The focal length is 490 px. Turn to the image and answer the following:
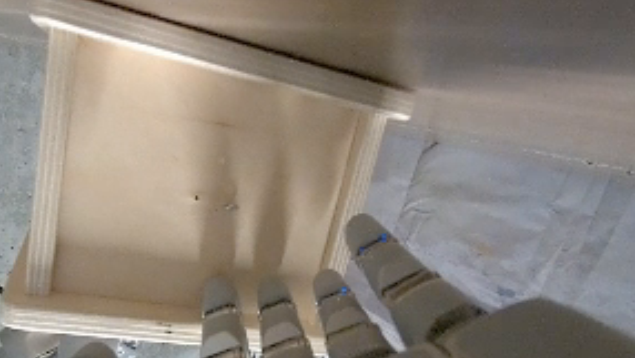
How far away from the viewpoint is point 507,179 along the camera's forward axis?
2.362 ft

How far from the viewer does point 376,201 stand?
824 millimetres

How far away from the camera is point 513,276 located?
689 millimetres

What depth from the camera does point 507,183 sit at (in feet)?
2.36

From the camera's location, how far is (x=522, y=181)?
70.9 cm

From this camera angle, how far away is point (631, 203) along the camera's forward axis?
2.093ft

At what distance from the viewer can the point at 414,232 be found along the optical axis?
0.78 meters
